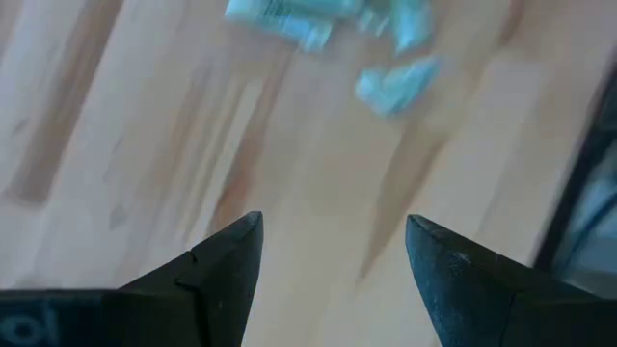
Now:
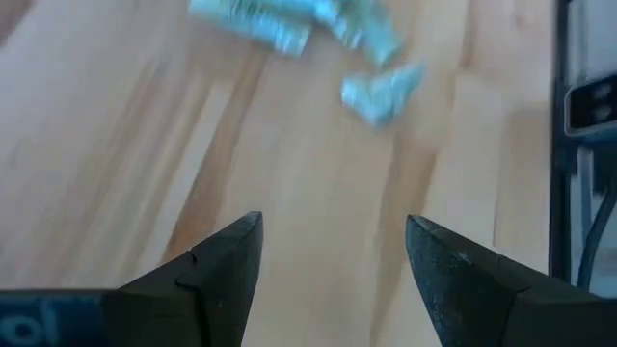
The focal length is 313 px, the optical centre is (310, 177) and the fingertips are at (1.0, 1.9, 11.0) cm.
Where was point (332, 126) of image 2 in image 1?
[347, 117]
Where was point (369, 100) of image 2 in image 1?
[382, 94]
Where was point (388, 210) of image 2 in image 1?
[386, 191]
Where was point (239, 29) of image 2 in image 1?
[269, 28]
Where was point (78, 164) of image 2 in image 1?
[155, 153]
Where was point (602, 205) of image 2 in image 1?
[614, 196]
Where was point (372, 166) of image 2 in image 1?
[378, 153]
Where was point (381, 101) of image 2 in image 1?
[393, 95]
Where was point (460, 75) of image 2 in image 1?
[493, 58]
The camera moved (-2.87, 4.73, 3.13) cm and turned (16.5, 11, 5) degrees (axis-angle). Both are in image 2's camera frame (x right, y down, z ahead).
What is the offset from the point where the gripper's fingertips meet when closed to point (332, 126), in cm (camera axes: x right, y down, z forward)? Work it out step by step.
In image 1: (347, 117)
Lens distortion: small
With the camera's turn undone = (347, 117) rotated by (-16.5, -11, -5) degrees = (285, 208)
Disparity in y = 208 - 126 = 82 px
Pixels from centre = 208 - 177 = 31 px
Depth = (focal length * move down - pixels from centre * move ahead) / disparity = (313 * 4.73 - 31 * 3.13) / 82 = (1480.49 - 97.03) / 82 = 1383.46 / 82 = 16.9 cm
Right of the camera = (x - centre x) * depth / focal length = (332 - 310) * 16.9 / 313 = 1.2 cm
Down from the camera = (y - centre y) * depth / focal length = (126 - 177) * 16.9 / 313 = -2.8 cm
Offset = (right, down, depth) - fingertips = (1.2, -2.8, 16.9) - (1.0, 1.9, 11.0) = (0.2, -4.7, 5.9) cm
If I closed now, would that point be between the fingertips? no
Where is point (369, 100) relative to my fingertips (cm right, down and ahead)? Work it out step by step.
In image 1: (382, 94)
Lens distortion: small
With the camera's turn undone = (382, 94) rotated by (-16.5, -11, -5) degrees = (316, 184)
Disparity in y = 184 - 100 = 84 px
Pixels from centre = 184 - 177 = 7 px
Depth = (focal length * move down - pixels from centre * move ahead) / disparity = (313 * 4.73 - 7 * 3.13) / 84 = (1480.49 - 21.91) / 84 = 1458.58 / 84 = 17.4 cm
Right of the camera = (x - centre x) * depth / focal length = (369 - 310) * 17.4 / 313 = 3.3 cm
Down from the camera = (y - centre y) * depth / focal length = (100 - 177) * 17.4 / 313 = -4.3 cm
Offset = (right, down, depth) - fingertips = (3.3, -4.3, 17.4) - (1.0, 1.9, 11.0) = (2.3, -6.2, 6.4) cm
If I closed now, would that point be between the fingertips? no
